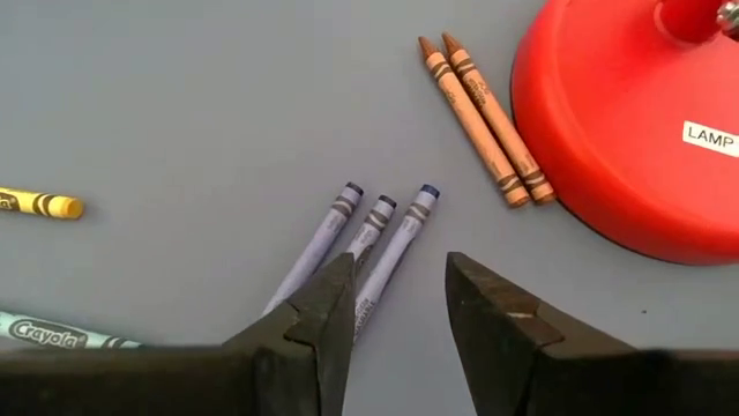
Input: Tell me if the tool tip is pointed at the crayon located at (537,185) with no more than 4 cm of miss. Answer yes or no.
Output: no
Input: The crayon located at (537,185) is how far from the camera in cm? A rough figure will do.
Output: 16 cm
